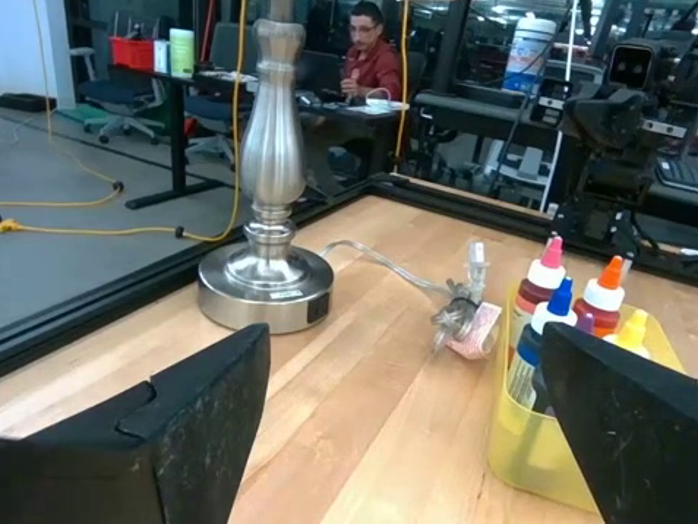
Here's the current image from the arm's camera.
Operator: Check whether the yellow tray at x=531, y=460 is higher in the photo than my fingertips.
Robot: No.
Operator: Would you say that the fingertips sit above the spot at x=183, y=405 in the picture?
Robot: Yes.
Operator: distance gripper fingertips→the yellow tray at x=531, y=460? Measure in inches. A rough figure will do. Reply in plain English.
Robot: Right now, the yellow tray at x=531, y=460 is 8 inches from the gripper tips.
